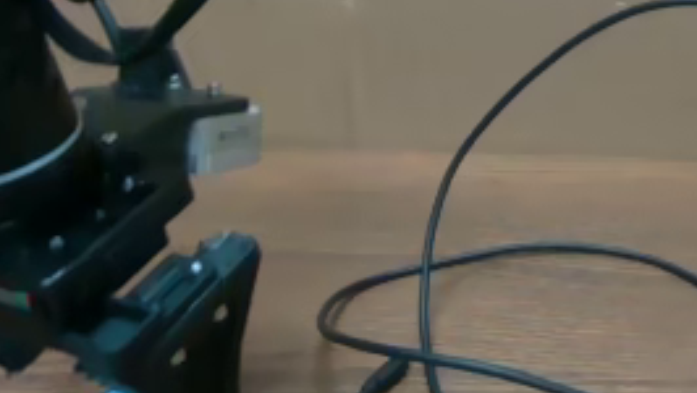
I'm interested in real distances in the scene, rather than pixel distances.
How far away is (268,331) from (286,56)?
0.26m

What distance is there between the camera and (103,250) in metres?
0.28

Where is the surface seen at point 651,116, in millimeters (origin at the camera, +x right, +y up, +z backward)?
(218, 58, -588)

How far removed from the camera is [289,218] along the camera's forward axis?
0.56 meters

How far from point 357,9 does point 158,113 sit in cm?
32.4

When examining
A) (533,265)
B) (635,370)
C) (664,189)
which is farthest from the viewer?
(664,189)

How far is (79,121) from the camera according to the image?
11.39 inches

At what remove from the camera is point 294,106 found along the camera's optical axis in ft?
2.17

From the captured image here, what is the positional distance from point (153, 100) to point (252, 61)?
334 mm

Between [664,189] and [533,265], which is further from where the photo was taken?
[664,189]

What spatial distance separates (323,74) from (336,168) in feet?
0.24

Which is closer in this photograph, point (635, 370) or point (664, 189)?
point (635, 370)

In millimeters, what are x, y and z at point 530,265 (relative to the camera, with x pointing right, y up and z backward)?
(106, -40, -482)

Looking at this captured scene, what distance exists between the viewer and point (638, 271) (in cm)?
46.5

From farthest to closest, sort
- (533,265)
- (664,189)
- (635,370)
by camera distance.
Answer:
(664,189) → (533,265) → (635,370)

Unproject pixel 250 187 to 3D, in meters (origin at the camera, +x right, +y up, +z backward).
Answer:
(-0.066, 0.007, -0.613)

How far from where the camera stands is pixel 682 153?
592mm

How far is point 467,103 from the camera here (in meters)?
0.62

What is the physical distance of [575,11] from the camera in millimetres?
572

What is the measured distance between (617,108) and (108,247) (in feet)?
1.38

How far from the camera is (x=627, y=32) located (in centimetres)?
56.8

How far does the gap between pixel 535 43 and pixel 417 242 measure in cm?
17.7
